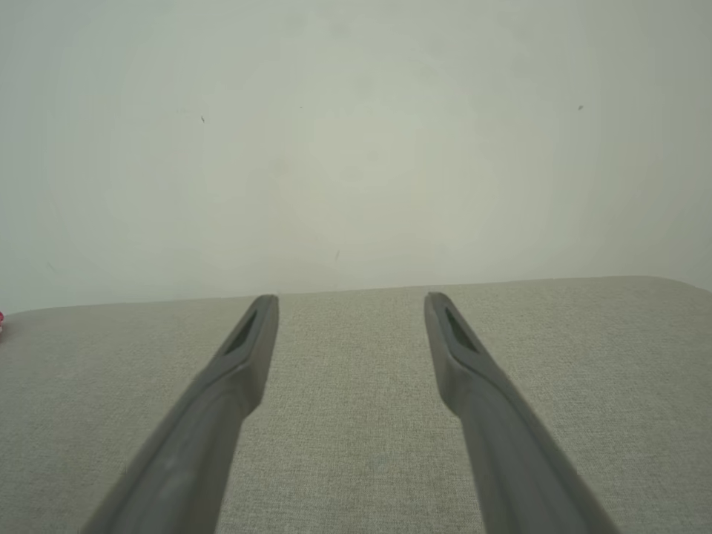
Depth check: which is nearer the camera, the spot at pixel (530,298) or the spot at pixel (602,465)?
The spot at pixel (602,465).
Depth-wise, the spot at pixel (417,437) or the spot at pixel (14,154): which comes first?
The spot at pixel (417,437).
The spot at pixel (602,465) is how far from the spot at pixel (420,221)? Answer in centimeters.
46.6 centimeters.
